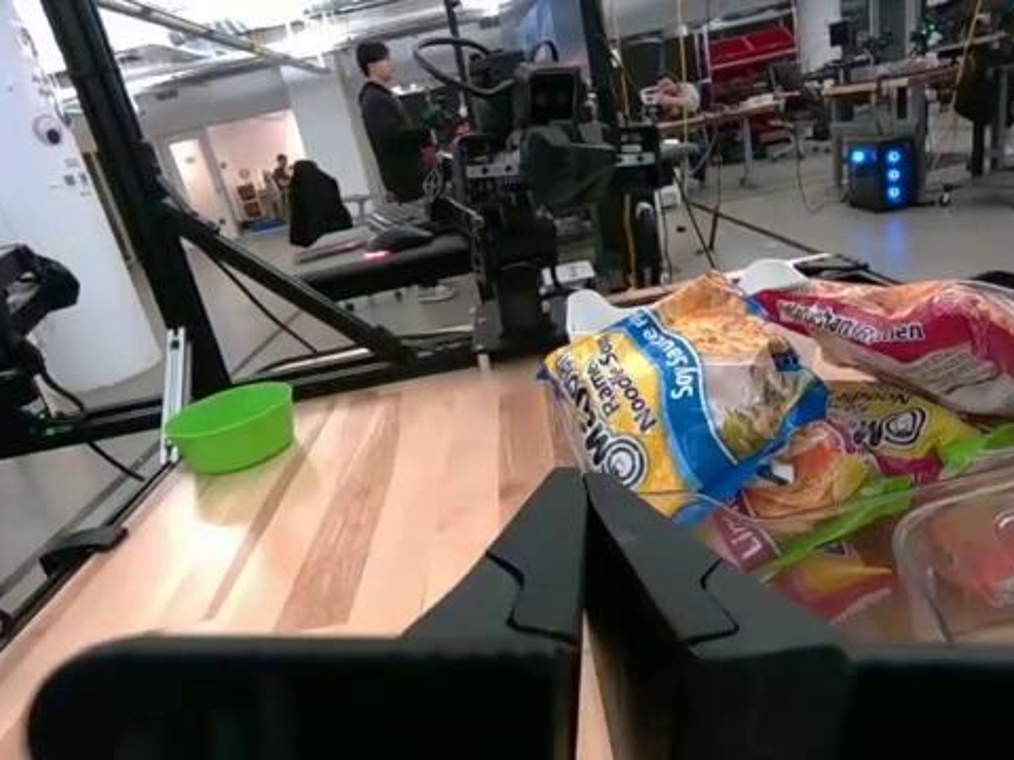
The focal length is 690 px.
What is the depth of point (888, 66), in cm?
483.6
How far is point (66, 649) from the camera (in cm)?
41.7
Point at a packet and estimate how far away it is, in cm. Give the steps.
Position in the image: (685, 389)
Edges: (586, 456), (787, 343)
Span in the image = √((787 - 586)² + (456 - 343)²) = 231 px
Real span ≈ 9.7 cm
Distance from the camera = focal length · real span / span in the image = 690 · 9.7 / 231 = 29.0 cm
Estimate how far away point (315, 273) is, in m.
1.23
